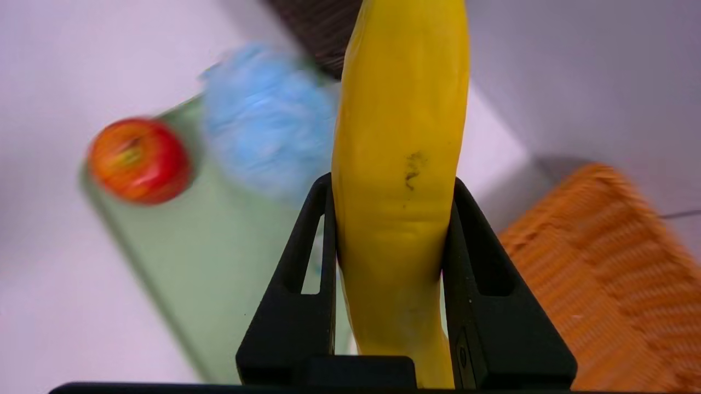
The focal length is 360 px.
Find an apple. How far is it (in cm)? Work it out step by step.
Location: (139, 161)
Edge pixels: (115, 122), (162, 202)
Size in the image = √((162 − 115)² + (202 − 122)²) = 93 px
Physical size ≈ 7.8 cm
Depth = focal length × physical size / size in the image = 360 × 7.8 / 93 = 30.2 cm
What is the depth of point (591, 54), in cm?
30.1
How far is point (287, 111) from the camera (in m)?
0.283
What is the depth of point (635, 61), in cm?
27.8
